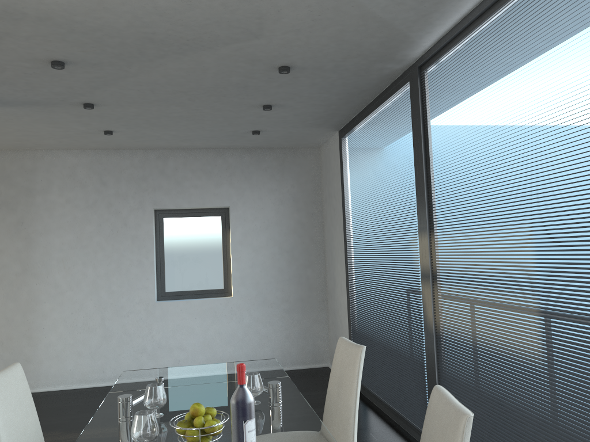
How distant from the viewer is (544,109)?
2298mm

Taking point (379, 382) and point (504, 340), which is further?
point (379, 382)

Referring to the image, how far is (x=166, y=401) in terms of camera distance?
86.4 inches

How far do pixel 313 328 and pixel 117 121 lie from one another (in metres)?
3.29

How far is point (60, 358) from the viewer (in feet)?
18.7

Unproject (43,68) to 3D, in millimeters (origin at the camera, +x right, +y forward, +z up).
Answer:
(-1662, 3376, 1011)

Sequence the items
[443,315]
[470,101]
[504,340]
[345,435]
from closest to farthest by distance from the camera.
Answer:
[345,435] < [504,340] < [470,101] < [443,315]

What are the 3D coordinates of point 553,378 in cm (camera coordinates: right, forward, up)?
(115, 226, -70)

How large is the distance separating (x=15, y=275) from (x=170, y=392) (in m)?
4.00

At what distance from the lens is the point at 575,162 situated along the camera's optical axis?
2120 millimetres

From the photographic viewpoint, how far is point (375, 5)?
271 cm

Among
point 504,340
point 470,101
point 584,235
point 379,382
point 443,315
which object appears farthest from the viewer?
point 379,382

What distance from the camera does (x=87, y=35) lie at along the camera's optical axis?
292cm

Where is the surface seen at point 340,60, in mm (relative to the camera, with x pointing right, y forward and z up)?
(312, 3479, 1093)

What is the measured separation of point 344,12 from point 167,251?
416 cm

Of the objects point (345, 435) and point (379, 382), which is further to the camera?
point (379, 382)

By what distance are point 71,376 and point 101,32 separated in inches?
166

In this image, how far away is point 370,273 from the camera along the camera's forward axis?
15.3 feet

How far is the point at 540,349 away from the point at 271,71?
2.45 metres

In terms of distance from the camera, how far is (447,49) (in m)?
3.15

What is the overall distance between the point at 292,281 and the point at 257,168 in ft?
4.77

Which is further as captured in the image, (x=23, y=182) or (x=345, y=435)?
(x=23, y=182)

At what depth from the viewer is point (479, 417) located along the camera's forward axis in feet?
9.49
